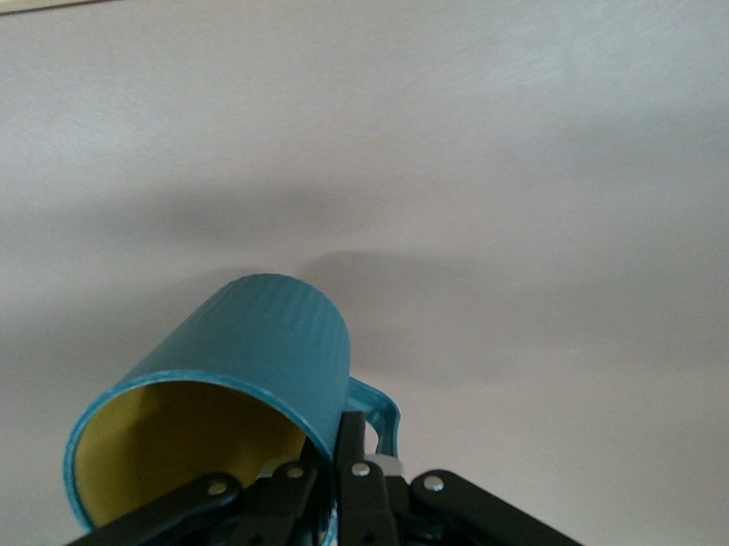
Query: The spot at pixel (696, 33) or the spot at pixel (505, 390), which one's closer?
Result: spot at pixel (696, 33)
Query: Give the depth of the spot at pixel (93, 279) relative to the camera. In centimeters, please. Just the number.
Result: 26.9
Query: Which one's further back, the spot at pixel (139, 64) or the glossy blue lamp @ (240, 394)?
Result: can't see any glossy blue lamp
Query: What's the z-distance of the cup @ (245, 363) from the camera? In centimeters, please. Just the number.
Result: 12.7
